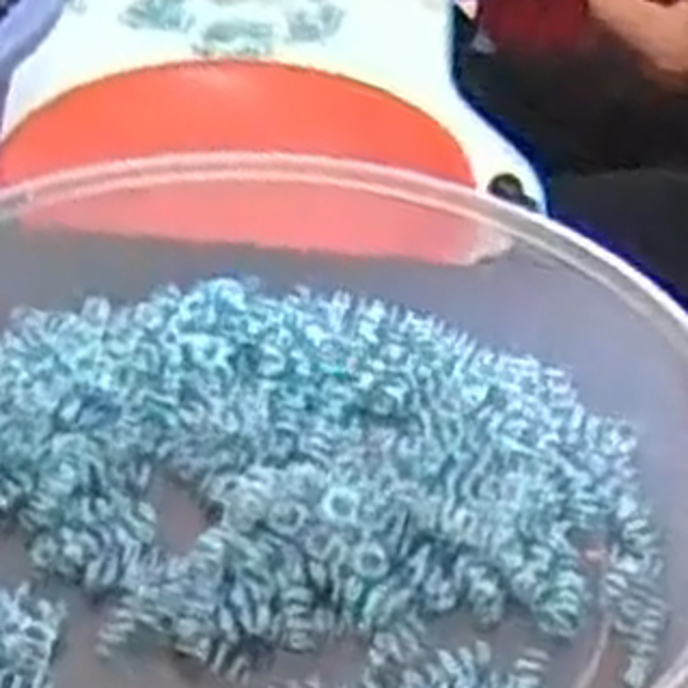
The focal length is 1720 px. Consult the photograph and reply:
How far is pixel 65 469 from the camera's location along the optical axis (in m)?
0.424

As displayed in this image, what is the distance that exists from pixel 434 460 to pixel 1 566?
110 mm

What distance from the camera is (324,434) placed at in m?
0.444

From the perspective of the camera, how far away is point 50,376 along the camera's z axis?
0.443 m

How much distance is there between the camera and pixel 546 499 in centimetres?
42.9

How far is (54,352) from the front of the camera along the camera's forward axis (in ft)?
1.481

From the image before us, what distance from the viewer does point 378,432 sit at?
17.46 inches

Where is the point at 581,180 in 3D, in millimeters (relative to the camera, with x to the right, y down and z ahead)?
(129, -89, 934)

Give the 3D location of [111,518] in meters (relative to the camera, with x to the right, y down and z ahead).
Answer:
(-0.056, 0.042, 0.416)

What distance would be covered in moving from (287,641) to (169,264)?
0.195m

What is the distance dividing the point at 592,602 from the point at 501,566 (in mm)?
22

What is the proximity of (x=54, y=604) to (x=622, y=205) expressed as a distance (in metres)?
0.600

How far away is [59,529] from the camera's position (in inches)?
16.26

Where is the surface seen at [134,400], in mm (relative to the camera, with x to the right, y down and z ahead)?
(-54, 14, 444)

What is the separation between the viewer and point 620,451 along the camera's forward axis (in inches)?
17.51

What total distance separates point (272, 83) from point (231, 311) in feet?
0.969

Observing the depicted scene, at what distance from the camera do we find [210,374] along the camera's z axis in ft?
1.508
